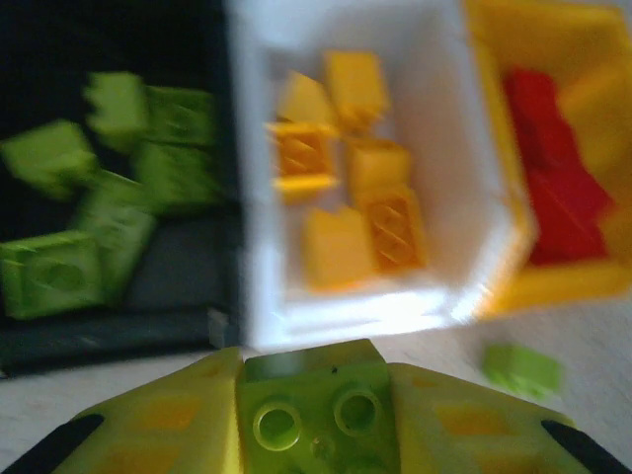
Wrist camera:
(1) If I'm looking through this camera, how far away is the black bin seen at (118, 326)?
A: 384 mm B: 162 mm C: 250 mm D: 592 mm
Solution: B
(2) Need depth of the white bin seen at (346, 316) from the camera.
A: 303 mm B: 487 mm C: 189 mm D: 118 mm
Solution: C
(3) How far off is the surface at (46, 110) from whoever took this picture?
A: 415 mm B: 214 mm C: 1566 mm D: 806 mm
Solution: B
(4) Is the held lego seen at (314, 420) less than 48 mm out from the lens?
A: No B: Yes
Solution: A
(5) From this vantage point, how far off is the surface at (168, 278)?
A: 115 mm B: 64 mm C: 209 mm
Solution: C
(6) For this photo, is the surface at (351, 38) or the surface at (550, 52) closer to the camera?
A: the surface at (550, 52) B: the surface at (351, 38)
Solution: B
